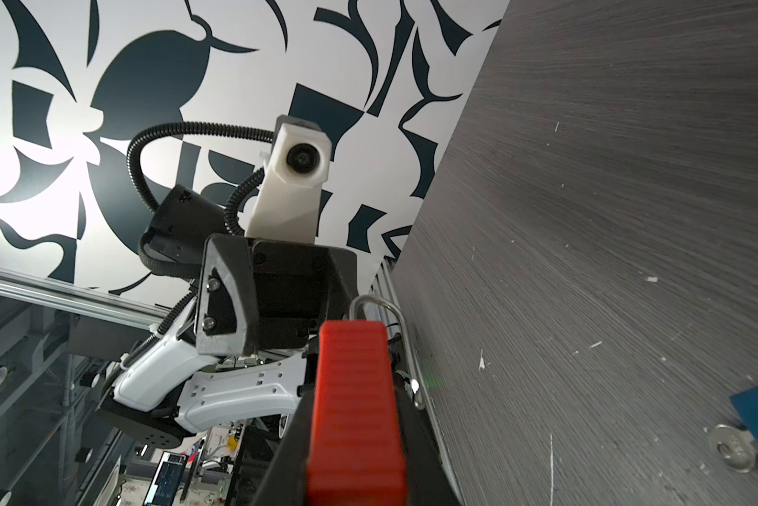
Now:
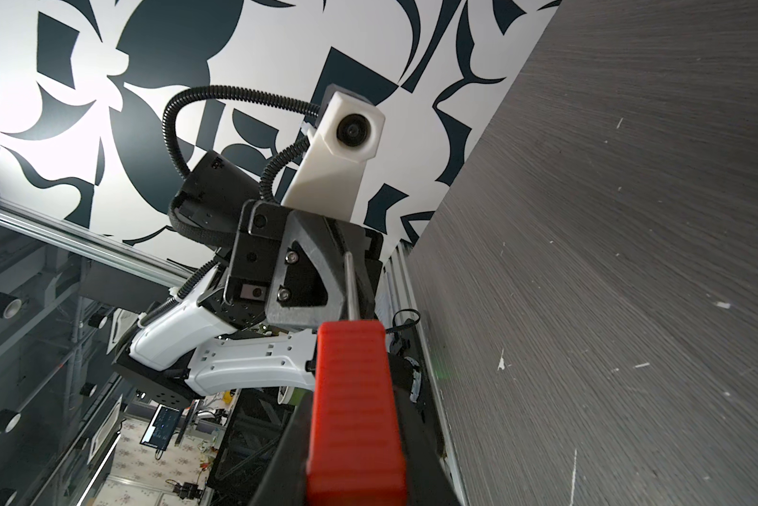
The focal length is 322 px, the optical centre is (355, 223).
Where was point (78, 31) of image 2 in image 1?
[52, 95]
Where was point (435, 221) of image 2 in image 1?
[414, 235]
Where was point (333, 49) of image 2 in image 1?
[298, 85]
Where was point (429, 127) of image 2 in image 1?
[397, 146]
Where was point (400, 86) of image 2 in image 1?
[366, 112]
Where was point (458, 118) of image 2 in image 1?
[423, 135]
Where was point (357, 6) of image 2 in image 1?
[317, 45]
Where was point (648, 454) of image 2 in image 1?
[609, 426]
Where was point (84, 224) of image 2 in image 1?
[69, 280]
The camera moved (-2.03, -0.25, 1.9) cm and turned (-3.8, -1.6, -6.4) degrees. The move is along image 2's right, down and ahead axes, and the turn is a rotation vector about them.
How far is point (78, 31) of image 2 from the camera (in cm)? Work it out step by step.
In image 1: (52, 95)
Lens distortion: small, but non-square pixels can throw off triangulation
Depth by eye ≈ 53.1 cm
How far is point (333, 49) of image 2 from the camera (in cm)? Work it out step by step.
In image 1: (298, 85)
Lens distortion: small, but non-square pixels can throw off triangulation
Depth by eye ≈ 55.2 cm
